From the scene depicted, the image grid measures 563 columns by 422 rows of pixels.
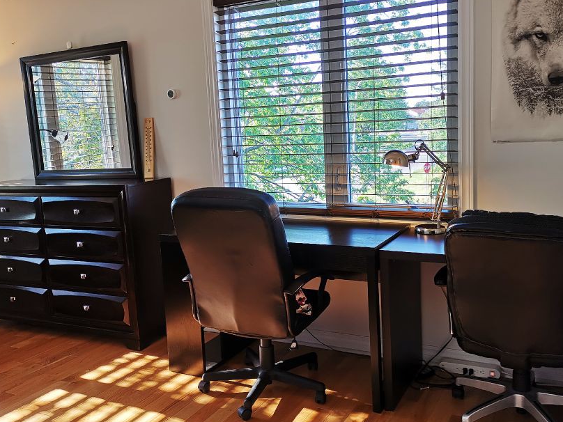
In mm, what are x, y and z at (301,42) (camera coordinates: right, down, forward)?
(108, -921, 3078)

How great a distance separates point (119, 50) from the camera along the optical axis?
3.57 m

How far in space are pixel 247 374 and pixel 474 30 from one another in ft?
6.38

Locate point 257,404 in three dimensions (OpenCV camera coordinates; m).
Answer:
(-0.11, 0.90, 2.65)

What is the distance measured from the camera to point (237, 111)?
3.36 m

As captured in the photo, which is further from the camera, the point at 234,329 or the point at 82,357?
the point at 82,357

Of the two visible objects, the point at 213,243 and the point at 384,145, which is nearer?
the point at 213,243

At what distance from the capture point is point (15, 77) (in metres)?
4.08

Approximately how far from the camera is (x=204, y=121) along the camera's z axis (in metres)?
3.42

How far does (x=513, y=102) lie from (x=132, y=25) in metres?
2.31

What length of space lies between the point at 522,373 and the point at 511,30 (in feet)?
4.91

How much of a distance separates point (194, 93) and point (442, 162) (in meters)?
1.53

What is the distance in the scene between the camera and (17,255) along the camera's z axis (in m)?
3.71

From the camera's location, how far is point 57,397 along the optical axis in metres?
2.80

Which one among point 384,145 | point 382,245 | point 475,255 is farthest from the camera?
point 384,145

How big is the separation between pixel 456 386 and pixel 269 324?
3.03 feet

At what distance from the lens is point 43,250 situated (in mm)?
3599

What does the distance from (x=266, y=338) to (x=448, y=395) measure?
90cm

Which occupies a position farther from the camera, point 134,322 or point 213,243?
point 134,322

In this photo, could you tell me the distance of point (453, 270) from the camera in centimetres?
212

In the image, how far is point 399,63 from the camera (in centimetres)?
285

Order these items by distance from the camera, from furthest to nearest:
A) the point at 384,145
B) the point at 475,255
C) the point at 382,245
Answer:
1. the point at 384,145
2. the point at 382,245
3. the point at 475,255

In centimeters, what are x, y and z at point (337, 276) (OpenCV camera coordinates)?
(26, 30, 264)
